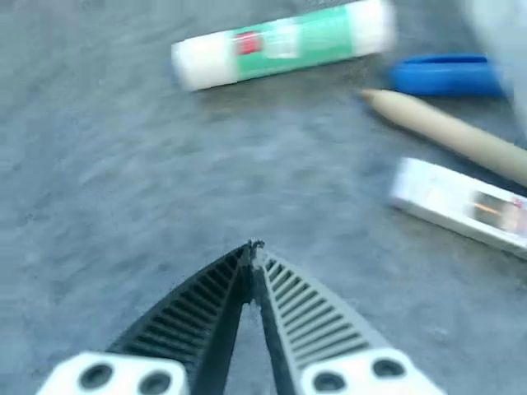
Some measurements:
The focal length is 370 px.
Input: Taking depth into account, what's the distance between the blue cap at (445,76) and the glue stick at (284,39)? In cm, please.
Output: 7 cm.
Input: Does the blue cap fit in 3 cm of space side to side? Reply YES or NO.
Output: YES.
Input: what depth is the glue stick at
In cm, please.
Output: 15 cm.
